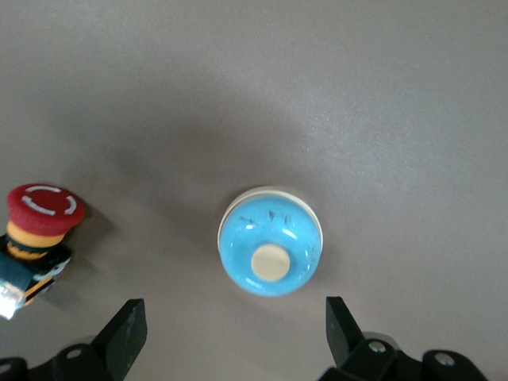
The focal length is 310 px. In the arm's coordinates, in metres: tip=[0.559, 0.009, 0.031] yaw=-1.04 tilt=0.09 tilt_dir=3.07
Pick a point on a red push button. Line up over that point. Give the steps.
Red push button: at (44, 209)
Where the gripper would land: (241, 274)
Offset right in the image ~ -0.105 m
Offset up in the image ~ 0.049 m
Image right, in the arm's axes = (cos(yaw), sin(yaw)) = (cos(-1.04), sin(-1.04)) = (0.506, -0.862)
Image up, in the arm's axes = (-sin(yaw), cos(yaw)) = (0.862, 0.506)
Move = offset right * image right + offset up * image up = -0.105 * (0.506, -0.862) + 0.049 * (0.862, 0.506) = (-0.011, 0.115) m
Target = tip + move = (0.559, 0.009) + (-0.011, 0.115) = (0.548, 0.124) m
Distance to move = sqrt((-0.011)**2 + 0.115**2) = 0.116 m
Lined up before moving (within 0.02 m)? 0.116 >= 0.02, so no
